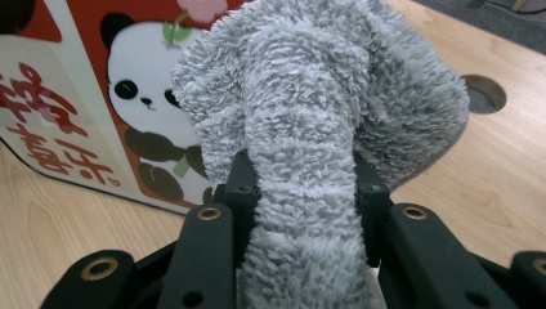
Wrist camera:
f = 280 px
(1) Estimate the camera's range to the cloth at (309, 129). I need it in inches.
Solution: About 3.1 inches from the camera.
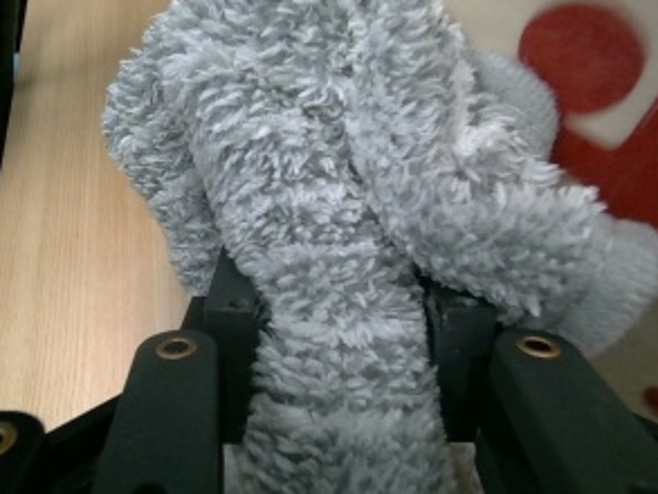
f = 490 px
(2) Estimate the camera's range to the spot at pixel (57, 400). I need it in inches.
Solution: About 6.7 inches from the camera.
